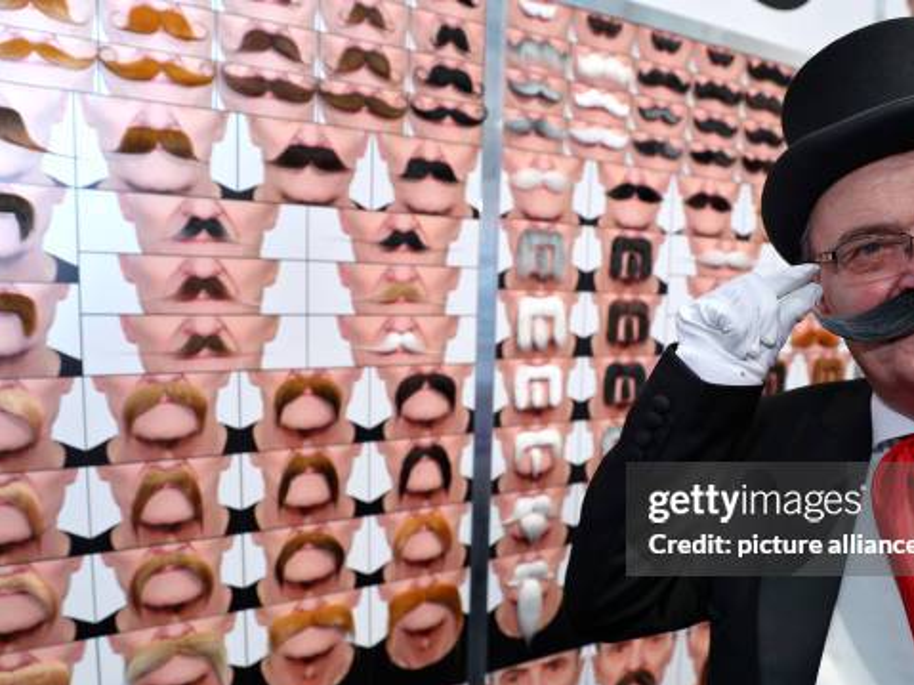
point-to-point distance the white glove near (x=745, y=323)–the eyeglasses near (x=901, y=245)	122 mm
